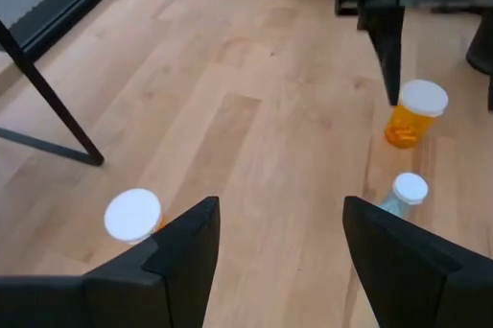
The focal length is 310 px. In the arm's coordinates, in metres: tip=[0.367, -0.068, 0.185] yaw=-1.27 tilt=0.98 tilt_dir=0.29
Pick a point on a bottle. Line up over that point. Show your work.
Bottle: at (408, 194)
Going straight down, the gripper lands at: (260, 313)
Offset right in the picture ~ 0.121 m
Offset up in the picture ~ 0.079 m
Picture right, in the arm's axes = (cos(yaw), sin(yaw)) = (cos(-1.27), sin(-1.27)) = (0.296, -0.955)
Picture up, in the arm's axes = (-sin(yaw), cos(yaw)) = (0.955, 0.296)
Move = offset right * picture right + offset up * picture up = 0.121 * (0.296, -0.955) + 0.079 * (0.955, 0.296) = (0.111, -0.092) m
Goal = tip + move = (0.367, -0.068) + (0.111, -0.092) = (0.478, -0.160) m
Distance to move = sqrt(0.111**2 + (-0.092)**2) = 0.144 m
Lined up to begin with (within 0.02 m)? 0.144 >= 0.02, so no
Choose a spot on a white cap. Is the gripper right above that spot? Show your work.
White cap: at (423, 93)
Going straight down, the gripper lands at: (260, 313)
Offset right in the picture ~ 0.164 m
Offset up in the picture ~ 0.189 m
Picture right, in the arm's axes = (cos(yaw), sin(yaw)) = (cos(-1.27), sin(-1.27)) = (0.296, -0.955)
Picture up, in the arm's axes = (-sin(yaw), cos(yaw)) = (0.955, 0.296)
Move = offset right * picture right + offset up * picture up = 0.164 * (0.296, -0.955) + 0.189 * (0.955, 0.296) = (0.229, -0.101) m
Goal = tip + move = (0.367, -0.068) + (0.229, -0.101) = (0.596, -0.169) m
Distance to move = sqrt(0.229**2 + (-0.101)**2) = 0.250 m
Lined up (within 0.02 m)? 0.250 >= 0.02, so no
